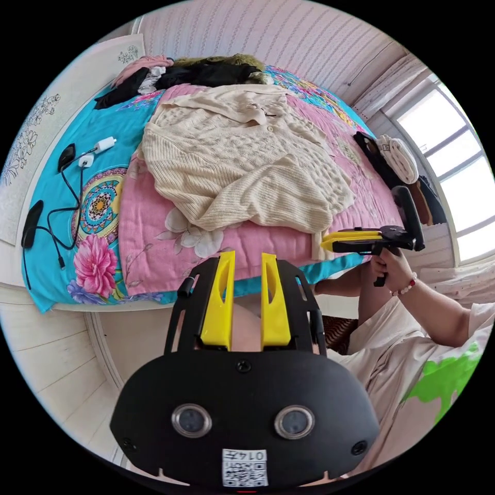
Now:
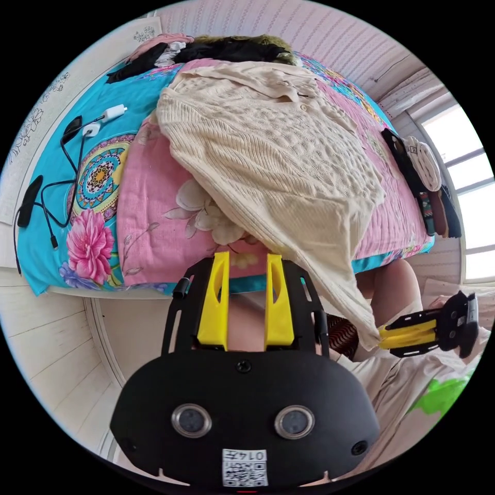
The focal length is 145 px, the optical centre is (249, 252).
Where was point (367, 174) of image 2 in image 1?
[334, 180]
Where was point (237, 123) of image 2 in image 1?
[209, 155]
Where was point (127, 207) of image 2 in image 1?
[126, 232]
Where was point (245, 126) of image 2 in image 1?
[216, 156]
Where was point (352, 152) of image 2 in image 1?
[318, 163]
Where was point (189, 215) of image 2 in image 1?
[176, 236]
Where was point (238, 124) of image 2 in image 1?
[210, 155]
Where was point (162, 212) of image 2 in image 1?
[155, 235]
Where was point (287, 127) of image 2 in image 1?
[253, 151]
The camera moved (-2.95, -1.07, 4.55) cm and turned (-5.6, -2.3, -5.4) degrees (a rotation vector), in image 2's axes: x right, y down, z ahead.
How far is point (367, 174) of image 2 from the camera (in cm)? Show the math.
Match in image 1: (334, 180)
Lens distortion: too large to triangulate
Depth by eye ≈ 26.2 cm
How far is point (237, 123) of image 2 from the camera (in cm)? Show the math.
Match in image 1: (209, 155)
Lens distortion: too large to triangulate
Depth by eye ≈ 17.5 cm
